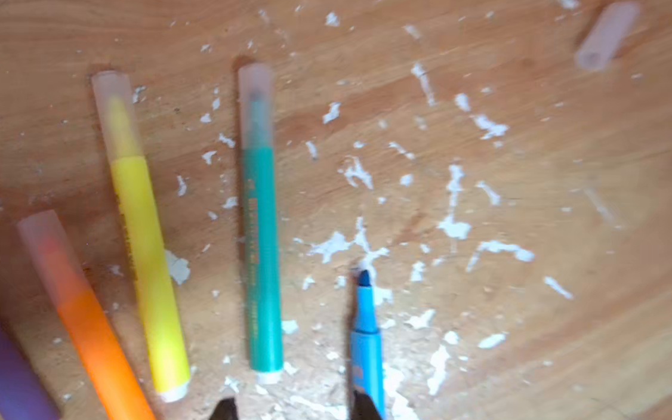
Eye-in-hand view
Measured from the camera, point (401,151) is 21.0 cm away.
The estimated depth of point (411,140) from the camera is 21.2 cm.
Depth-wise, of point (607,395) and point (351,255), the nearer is point (351,255).
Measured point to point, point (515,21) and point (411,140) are 9.0 cm apart.
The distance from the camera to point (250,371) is 18.5 cm.
